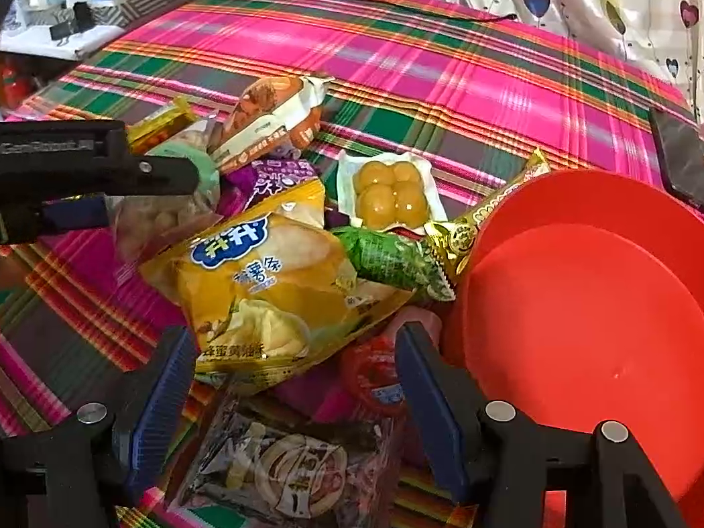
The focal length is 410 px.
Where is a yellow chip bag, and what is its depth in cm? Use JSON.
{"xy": [269, 292], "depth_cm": 16.7}
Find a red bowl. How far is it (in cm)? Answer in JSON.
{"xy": [601, 304], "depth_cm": 18.8}
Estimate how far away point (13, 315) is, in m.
0.215
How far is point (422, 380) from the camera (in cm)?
9.1
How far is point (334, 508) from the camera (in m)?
0.141
